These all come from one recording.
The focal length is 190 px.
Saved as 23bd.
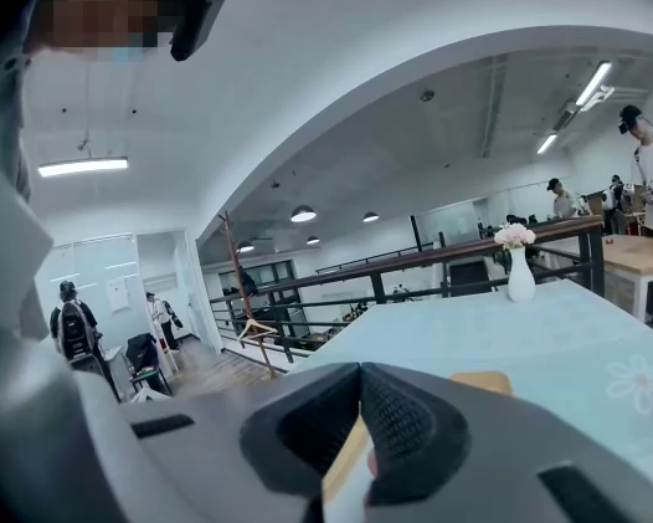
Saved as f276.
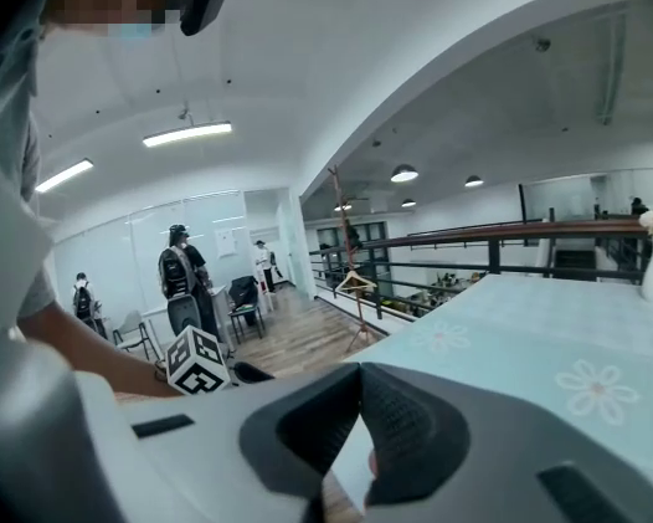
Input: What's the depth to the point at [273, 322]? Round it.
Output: 10 feet
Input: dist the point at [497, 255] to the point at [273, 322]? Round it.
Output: 10 feet
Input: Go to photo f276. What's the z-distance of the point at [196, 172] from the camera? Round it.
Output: 9 feet
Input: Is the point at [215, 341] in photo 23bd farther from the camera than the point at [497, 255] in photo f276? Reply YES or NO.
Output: YES
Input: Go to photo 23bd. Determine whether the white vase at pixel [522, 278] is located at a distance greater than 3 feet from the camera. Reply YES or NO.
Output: NO
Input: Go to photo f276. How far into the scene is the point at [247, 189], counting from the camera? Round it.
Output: 11 feet
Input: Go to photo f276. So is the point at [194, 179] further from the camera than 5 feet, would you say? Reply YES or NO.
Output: YES
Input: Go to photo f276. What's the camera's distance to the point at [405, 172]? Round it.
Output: 10 feet
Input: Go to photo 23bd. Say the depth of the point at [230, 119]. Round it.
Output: 7 feet
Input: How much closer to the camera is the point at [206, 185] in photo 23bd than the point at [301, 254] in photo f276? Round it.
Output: 3 feet
